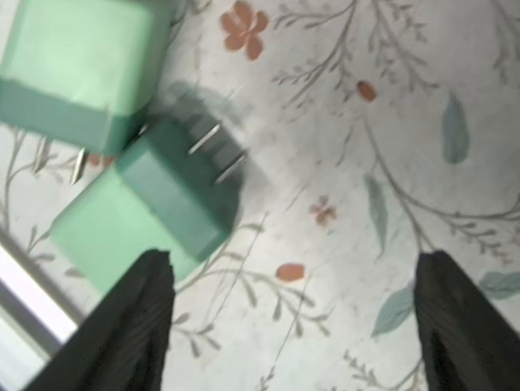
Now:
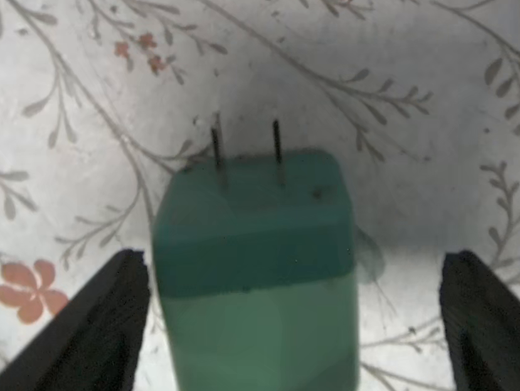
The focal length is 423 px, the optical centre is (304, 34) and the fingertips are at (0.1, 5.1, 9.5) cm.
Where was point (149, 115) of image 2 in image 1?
out of view
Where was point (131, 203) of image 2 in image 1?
[340, 11]
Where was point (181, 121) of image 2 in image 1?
out of view
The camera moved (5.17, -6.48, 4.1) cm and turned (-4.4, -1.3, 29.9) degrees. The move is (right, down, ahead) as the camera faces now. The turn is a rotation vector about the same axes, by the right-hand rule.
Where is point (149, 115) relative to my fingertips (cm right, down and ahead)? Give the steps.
Match in image 1: out of view, so can't triangulate
Estimated depth: about 10.4 cm
Right of the camera = (x - centre x) * depth / focal length = (149 - 304) * 10.4 / 423 = -3.8 cm
Down from the camera = (y - centre y) * depth / focal length = (115 - 34) * 10.4 / 423 = 2.0 cm
Offset = (right, down, depth) - fingertips = (-3.8, 2.0, 10.4) - (0.1, 5.1, 9.5) = (-3.9, -3.1, 0.9) cm
Would the fingertips close on that exact spot? no
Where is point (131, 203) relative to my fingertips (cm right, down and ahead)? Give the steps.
Match in image 1: (340, 11)
Lens distortion: small
Corrected for the turn = (340, 11) rotated by (4.4, 1.3, -29.9) degrees = (325, -38)
Parallax in y = -38 - 203 = -241 px
Pixels from centre = -38 - 34 = -72 px
Depth = (focal length * move down - pixels from centre * move ahead) / parallax = (423 * (-6.48) - (-72) * 4.1) / (-241) = (-2741.04 - (-295.2)) / (-241) = -2445.84 / (-241) = 10.1 cm
Right of the camera: about -4.1 cm
Down from the camera: about 3.8 cm
Offset = (right, down, depth) - fingertips = (-4.1, 3.8, 10.1) - (0.1, 5.1, 9.5) = (-4.2, -1.3, 0.6) cm
Would the fingertips close on that exact spot? maybe
